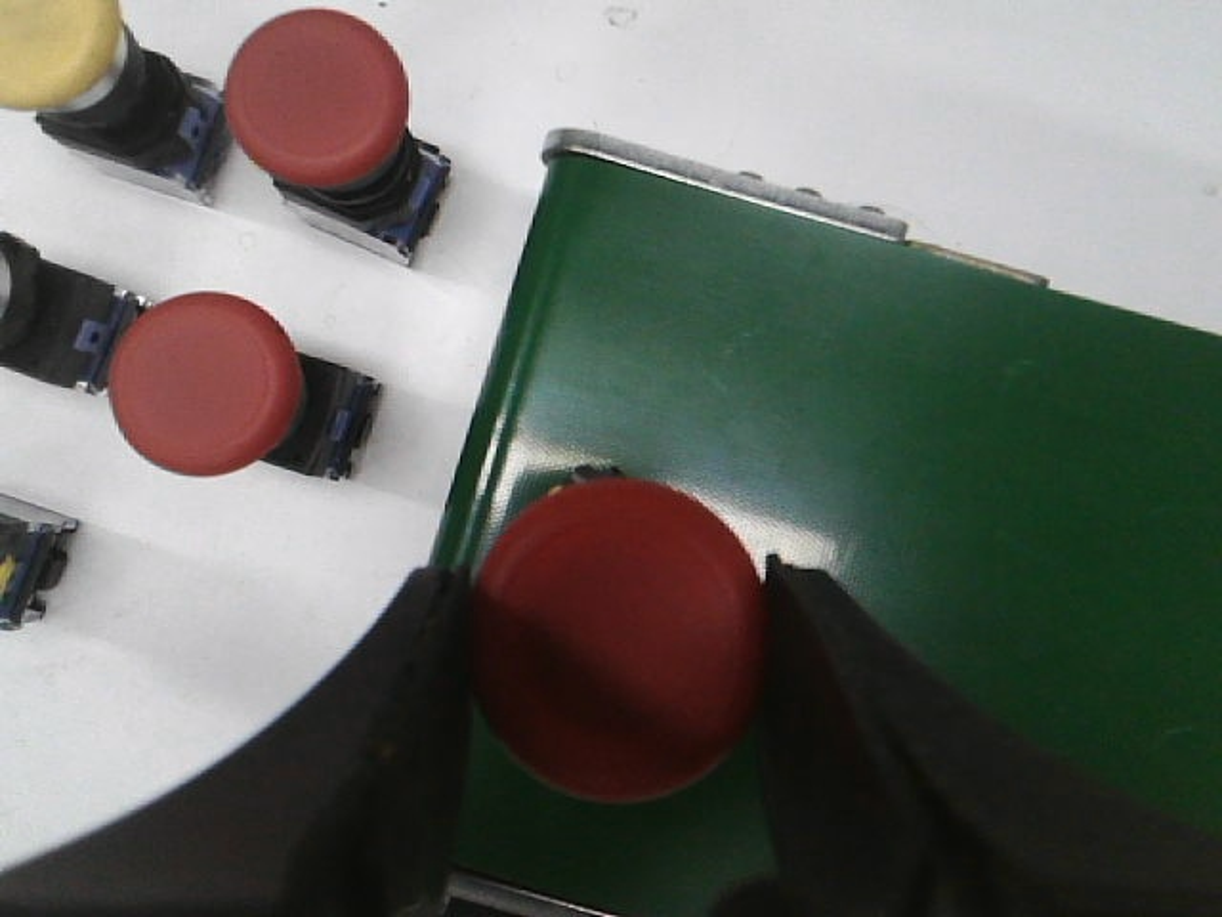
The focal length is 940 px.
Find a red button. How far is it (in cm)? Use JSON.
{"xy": [205, 371], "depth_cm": 19.3}
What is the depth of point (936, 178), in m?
0.278
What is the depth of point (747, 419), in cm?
20.1
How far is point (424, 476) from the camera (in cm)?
26.6
